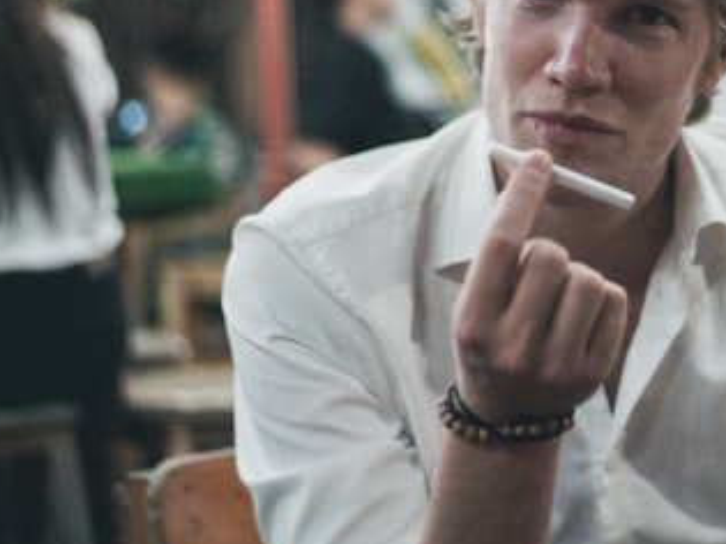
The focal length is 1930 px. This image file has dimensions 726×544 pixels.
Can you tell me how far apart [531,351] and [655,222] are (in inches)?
20.8

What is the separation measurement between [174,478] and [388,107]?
3949 mm

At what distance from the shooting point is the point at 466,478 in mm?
1255

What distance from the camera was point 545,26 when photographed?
4.96 ft

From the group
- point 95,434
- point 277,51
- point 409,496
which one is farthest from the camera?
point 277,51

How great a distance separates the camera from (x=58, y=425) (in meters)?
3.57

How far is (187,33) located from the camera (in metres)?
8.56

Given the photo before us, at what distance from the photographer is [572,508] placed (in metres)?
1.61

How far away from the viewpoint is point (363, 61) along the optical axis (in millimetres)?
5562

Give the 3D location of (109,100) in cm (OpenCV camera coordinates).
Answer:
(-51, -35, 396)

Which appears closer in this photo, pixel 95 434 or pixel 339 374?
pixel 339 374

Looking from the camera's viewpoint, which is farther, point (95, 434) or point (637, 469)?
point (95, 434)

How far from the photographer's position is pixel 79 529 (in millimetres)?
3539

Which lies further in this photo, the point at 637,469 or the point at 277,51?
the point at 277,51

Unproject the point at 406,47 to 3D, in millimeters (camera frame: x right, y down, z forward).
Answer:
(177, -912, 7837)

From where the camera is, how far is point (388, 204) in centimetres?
163

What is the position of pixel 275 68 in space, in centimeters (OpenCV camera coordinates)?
(-25, -59, 562)

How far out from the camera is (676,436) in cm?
166

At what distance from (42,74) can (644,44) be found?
231 cm

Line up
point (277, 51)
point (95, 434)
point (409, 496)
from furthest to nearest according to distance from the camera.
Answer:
1. point (277, 51)
2. point (95, 434)
3. point (409, 496)

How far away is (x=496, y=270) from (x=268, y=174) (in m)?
4.30

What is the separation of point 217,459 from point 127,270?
3.31 metres

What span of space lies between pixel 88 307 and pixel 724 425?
226 centimetres
